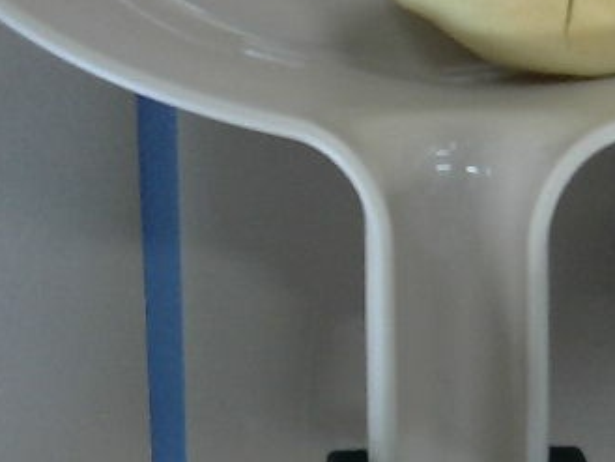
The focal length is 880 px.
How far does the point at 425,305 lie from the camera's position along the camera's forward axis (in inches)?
6.06

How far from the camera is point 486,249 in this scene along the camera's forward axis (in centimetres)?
15.3

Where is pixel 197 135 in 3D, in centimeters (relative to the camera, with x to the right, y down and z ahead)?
(-2.7, -2.4, 22.4)

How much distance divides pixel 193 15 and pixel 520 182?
0.084 m

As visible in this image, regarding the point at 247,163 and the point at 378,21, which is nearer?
the point at 378,21

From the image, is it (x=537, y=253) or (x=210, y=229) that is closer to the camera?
(x=537, y=253)

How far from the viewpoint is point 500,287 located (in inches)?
5.96

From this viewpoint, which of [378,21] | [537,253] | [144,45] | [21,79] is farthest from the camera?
[21,79]

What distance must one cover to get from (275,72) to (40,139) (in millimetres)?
76

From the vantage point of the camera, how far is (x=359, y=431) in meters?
0.240

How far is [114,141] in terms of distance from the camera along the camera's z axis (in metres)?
0.226

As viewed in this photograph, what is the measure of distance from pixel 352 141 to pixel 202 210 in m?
0.087

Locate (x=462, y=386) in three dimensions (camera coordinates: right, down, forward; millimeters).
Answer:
(28, 28, 153)

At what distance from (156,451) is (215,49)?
11.8 cm

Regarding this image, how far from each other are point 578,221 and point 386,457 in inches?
3.88

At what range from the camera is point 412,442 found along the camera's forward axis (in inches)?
6.01

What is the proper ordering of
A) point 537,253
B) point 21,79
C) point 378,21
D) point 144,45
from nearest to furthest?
point 537,253 < point 144,45 < point 378,21 < point 21,79

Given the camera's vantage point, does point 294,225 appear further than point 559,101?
Yes

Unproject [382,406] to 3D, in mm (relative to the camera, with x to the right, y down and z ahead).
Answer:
(13, 31, 152)

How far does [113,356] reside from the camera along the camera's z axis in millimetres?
241

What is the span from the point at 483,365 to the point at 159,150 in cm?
10.9

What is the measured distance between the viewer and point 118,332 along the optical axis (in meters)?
0.239

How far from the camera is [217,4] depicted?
0.637 ft
